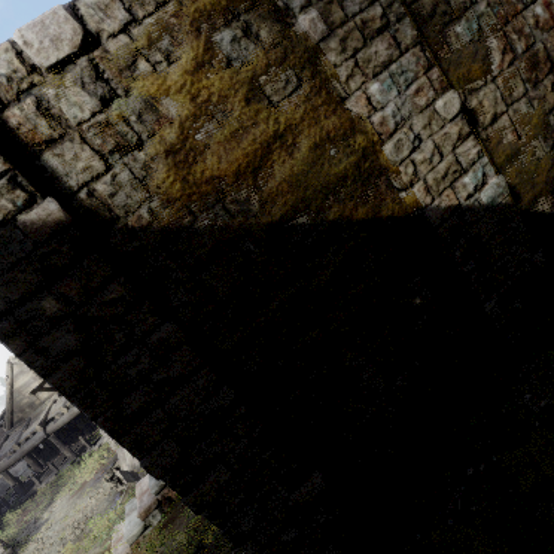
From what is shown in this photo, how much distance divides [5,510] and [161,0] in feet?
107

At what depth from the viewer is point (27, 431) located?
29.1 metres

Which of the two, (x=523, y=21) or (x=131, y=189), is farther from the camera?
(x=523, y=21)

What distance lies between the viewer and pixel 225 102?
6040 mm

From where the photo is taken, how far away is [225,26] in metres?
6.10

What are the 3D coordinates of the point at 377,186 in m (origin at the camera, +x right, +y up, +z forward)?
(1.40, 1.19, 6.54)

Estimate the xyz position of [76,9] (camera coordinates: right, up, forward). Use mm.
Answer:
(-1946, 2647, 5746)

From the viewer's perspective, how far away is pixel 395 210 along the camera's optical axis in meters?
6.55

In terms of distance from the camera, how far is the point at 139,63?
5.87m

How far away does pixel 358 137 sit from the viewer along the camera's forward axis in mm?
6431

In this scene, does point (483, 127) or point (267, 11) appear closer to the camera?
point (267, 11)

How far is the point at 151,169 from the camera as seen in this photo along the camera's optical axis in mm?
5844

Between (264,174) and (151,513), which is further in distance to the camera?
(151,513)

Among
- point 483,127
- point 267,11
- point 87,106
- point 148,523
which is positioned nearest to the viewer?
point 87,106

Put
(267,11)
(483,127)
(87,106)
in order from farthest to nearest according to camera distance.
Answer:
(483,127), (267,11), (87,106)

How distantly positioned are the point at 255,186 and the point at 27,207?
235 cm

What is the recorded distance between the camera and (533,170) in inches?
283

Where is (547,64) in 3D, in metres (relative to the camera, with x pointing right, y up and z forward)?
(4.19, 3.24, 7.32)

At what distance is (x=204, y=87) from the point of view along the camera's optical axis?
5989 millimetres

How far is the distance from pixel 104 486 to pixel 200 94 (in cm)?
1931

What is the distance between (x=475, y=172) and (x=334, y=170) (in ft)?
6.64

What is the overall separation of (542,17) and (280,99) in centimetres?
445

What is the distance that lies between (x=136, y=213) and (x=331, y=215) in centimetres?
231
